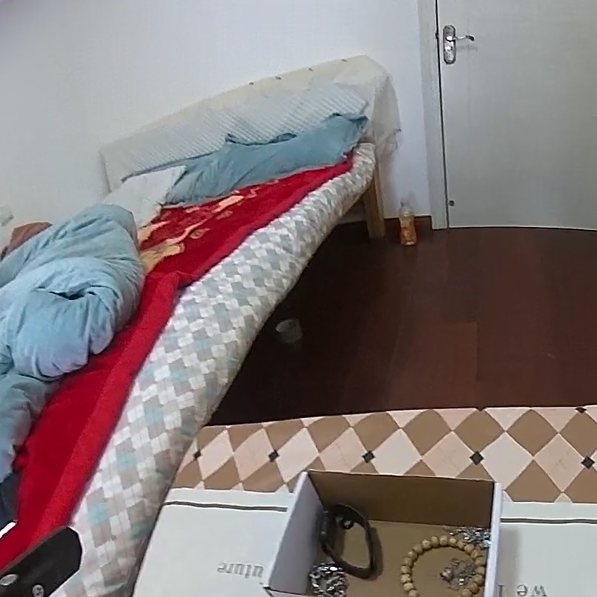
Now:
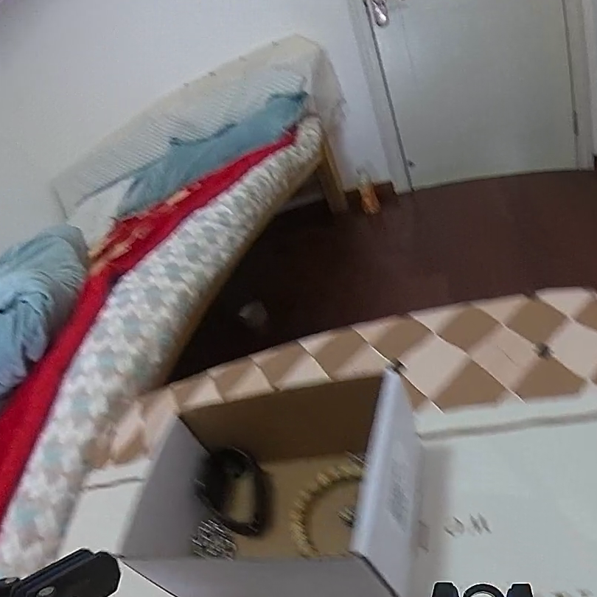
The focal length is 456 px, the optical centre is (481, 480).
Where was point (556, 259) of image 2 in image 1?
[578, 326]
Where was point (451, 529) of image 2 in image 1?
[519, 591]
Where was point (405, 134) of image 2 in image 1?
[451, 173]
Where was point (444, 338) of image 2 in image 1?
[514, 438]
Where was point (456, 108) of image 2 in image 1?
[504, 157]
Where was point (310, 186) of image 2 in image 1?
[355, 209]
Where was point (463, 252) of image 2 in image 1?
[493, 305]
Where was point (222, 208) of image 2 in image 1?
[284, 232]
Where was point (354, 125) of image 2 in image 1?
[404, 156]
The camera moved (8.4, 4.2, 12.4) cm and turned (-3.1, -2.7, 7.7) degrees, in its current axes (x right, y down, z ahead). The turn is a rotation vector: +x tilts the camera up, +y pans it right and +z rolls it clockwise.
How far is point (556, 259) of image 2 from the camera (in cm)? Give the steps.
Match in image 1: (578, 326)
Lens distortion: too large to triangulate
Estimated depth ≈ 125.9 cm
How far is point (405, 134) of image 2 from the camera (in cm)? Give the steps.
Match in image 1: (451, 173)
Lens distortion: too large to triangulate
Estimated depth ≈ 156.2 cm
